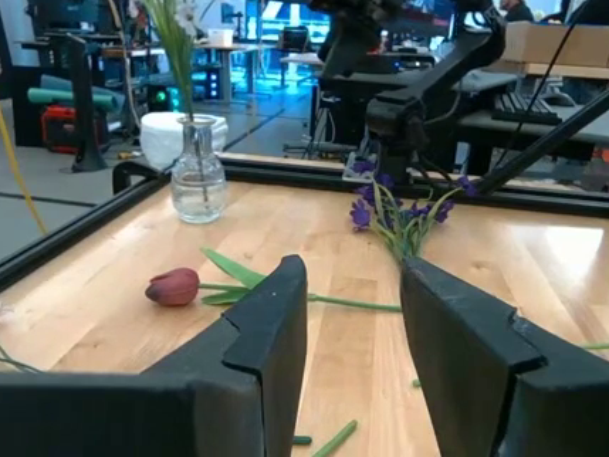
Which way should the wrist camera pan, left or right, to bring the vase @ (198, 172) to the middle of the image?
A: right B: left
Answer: B
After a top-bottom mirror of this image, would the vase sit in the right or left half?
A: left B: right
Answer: A
